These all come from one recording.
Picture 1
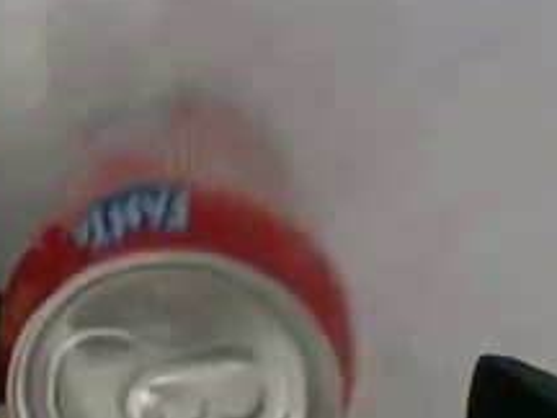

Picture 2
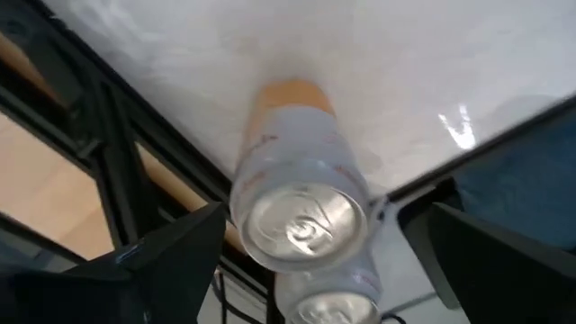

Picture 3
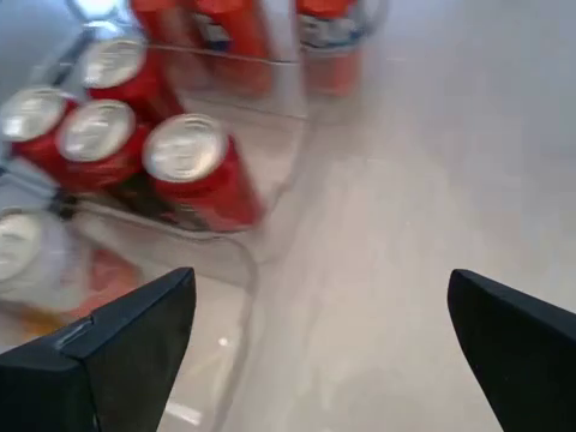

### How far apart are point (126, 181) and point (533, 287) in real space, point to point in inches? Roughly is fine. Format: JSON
{"result_in": 13}

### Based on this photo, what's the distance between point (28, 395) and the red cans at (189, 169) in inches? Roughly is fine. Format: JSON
{"result_in": 8}

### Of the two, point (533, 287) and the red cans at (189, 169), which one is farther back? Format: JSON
{"result": "point (533, 287)"}

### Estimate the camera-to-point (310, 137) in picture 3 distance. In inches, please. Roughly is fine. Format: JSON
{"result_in": 16}

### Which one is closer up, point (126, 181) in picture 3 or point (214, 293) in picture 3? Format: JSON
{"result": "point (126, 181) in picture 3"}

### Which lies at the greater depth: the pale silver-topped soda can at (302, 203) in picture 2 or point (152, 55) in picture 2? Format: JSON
{"result": "point (152, 55) in picture 2"}

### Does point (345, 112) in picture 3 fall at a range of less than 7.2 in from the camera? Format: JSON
{"result": false}

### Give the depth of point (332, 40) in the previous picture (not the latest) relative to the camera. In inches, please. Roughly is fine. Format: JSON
{"result_in": 8}

